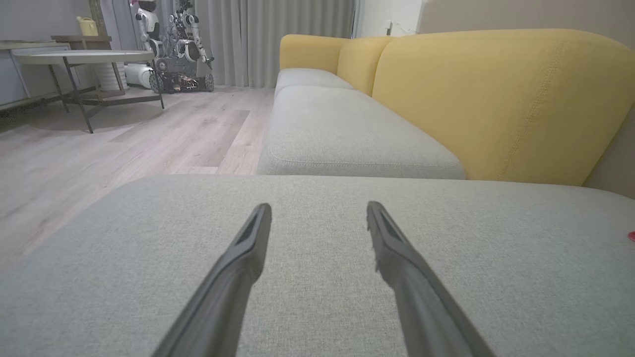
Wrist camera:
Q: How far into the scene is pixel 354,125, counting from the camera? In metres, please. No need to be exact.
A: 0.8 metres.
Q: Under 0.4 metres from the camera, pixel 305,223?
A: Yes.
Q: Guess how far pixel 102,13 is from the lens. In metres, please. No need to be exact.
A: 2.4 metres.
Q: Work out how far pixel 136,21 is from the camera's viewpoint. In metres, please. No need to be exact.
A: 2.8 metres.
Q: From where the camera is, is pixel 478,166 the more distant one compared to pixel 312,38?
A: No.
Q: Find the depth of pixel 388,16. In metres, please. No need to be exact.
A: 2.1 metres.
